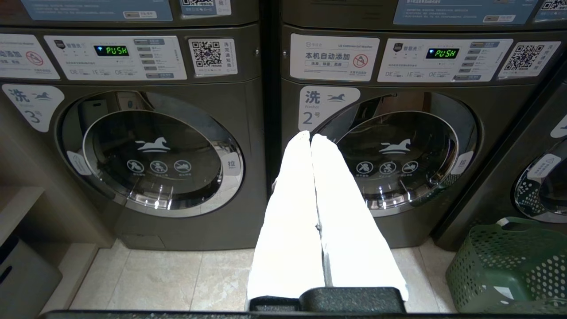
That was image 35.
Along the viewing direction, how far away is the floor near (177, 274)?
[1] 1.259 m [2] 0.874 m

[1]

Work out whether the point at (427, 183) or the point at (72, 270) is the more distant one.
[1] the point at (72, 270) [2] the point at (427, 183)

[1]

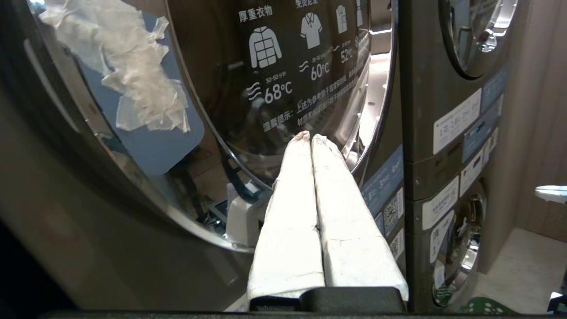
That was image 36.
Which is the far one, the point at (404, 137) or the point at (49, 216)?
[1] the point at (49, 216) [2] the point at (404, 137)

[2]

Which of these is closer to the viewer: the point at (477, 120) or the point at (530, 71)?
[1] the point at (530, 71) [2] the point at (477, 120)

[2]

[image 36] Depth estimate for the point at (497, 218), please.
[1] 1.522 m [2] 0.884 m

[1]

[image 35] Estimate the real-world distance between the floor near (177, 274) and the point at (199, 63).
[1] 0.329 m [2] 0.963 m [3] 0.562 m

[2]

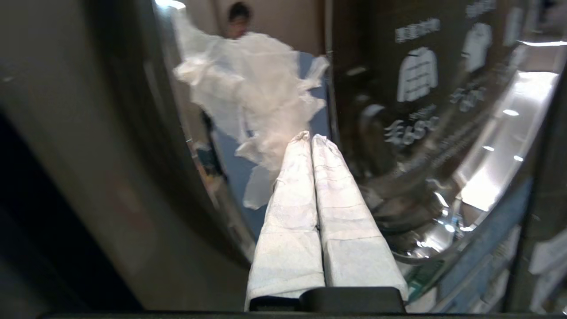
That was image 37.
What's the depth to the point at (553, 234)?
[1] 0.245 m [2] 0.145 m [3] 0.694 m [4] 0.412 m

[3]

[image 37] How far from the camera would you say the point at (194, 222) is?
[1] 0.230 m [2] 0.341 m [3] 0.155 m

[1]

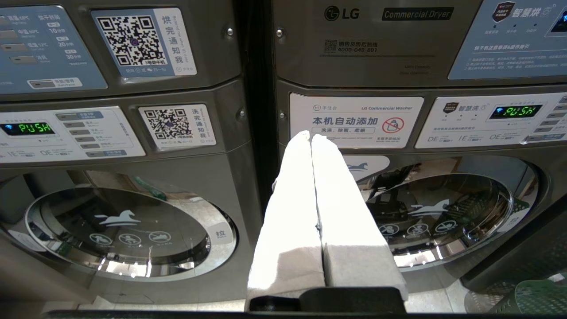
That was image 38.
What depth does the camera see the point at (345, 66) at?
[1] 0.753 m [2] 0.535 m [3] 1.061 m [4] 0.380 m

[4]

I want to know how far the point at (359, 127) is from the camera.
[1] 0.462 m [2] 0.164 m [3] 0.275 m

[1]

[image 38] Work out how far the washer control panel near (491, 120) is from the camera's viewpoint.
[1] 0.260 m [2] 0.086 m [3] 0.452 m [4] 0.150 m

[3]

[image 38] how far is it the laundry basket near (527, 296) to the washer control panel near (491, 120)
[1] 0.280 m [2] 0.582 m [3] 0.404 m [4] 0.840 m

[4]

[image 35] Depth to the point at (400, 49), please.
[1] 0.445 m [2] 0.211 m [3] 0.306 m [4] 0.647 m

[4]

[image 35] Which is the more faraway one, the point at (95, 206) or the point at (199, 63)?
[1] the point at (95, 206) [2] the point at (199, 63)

[1]

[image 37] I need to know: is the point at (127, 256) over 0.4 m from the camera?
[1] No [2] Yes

[1]

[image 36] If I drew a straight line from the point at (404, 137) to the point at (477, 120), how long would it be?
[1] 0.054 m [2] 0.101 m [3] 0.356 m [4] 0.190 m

[3]

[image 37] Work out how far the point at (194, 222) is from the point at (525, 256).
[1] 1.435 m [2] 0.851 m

[2]

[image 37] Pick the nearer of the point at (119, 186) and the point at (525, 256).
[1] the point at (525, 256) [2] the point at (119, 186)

[2]

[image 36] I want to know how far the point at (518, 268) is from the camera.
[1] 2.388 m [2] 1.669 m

[2]

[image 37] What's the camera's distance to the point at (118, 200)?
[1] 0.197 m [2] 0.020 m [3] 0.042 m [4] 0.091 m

[1]

